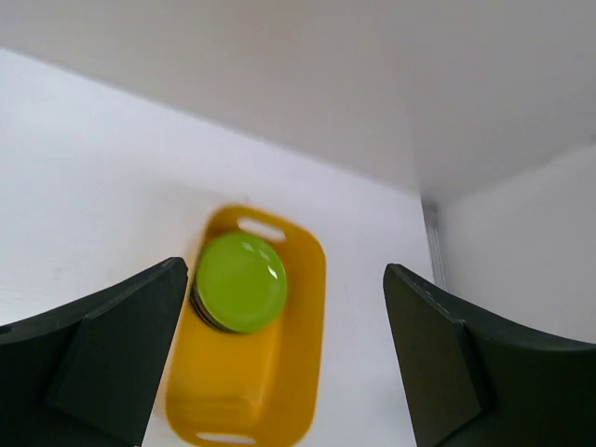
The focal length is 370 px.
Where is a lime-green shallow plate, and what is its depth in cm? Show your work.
Position in the image: (240, 272)
Endpoints: (206, 247), (276, 317)
Apparent size = √((276 - 206)² + (317 - 247)²) = 99 px
True size ≈ 15.7 cm
Distance = focal length × true size / apparent size = 370 × 15.7 / 99 = 58.7 cm
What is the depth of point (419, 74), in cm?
60.4
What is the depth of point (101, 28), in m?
0.509
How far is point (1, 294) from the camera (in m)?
0.435
